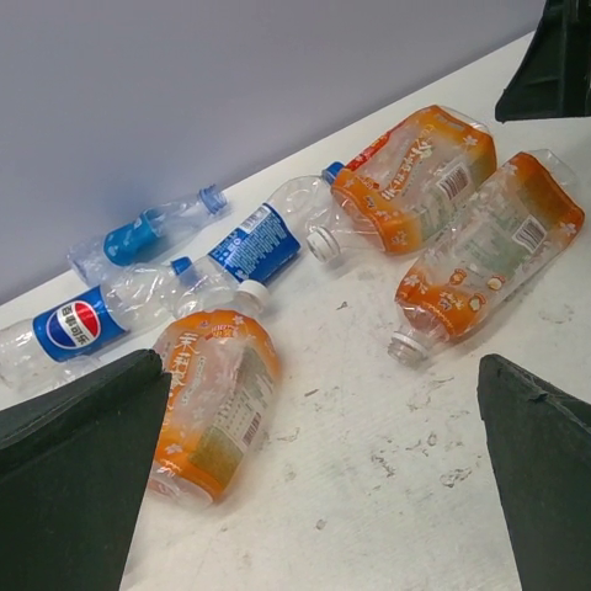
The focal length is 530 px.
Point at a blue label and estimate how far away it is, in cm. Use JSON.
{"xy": [76, 326], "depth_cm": 53.6}
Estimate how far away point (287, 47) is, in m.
0.605
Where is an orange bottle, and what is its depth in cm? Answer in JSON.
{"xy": [518, 221], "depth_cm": 43.5}
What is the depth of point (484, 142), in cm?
48.9
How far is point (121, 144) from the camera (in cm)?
61.6
